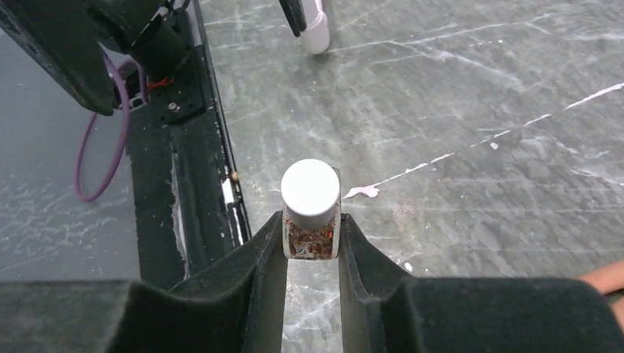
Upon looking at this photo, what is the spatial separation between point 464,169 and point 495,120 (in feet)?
0.20

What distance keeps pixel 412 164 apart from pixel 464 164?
1.89 inches

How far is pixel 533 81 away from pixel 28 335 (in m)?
0.41

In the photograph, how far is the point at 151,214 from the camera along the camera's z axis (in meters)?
0.39

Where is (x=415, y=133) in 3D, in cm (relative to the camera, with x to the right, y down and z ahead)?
(10.7, -4.4, 34.8)

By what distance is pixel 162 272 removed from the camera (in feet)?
1.18

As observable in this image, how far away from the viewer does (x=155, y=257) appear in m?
0.37

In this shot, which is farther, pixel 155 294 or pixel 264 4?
pixel 264 4

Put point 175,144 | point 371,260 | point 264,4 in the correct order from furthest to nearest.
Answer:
point 264,4, point 175,144, point 371,260

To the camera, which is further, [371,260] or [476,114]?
[476,114]

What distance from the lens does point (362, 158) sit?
354 mm

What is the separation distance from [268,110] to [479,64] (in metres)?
0.24

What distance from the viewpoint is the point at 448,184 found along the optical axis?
320mm

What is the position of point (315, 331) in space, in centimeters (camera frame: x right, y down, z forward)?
(0.4, 13.7, 30.3)

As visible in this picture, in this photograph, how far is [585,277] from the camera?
0.25 metres

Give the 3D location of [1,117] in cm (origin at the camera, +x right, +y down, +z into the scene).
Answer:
(-47.2, -8.9, 53.9)

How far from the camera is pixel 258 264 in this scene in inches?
3.50

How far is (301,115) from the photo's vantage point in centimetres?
39.6

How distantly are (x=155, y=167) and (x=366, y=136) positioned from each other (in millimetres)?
253

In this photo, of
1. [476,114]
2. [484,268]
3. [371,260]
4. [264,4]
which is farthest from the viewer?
[264,4]

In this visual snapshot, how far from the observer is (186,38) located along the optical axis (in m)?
0.49

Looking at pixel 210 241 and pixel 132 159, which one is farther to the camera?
pixel 132 159

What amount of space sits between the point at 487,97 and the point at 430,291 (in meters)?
0.36
